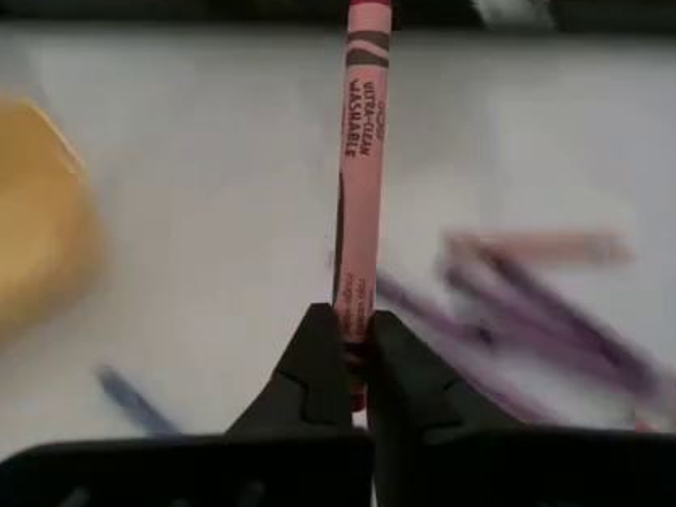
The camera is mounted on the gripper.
### Checking: how far is the pink-red crayon seen at (359,146) from my camera right now? I need it in cm. Leave out the unit.
9.8

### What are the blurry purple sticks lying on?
A pale, whitish surface

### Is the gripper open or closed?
Closed on a crayon

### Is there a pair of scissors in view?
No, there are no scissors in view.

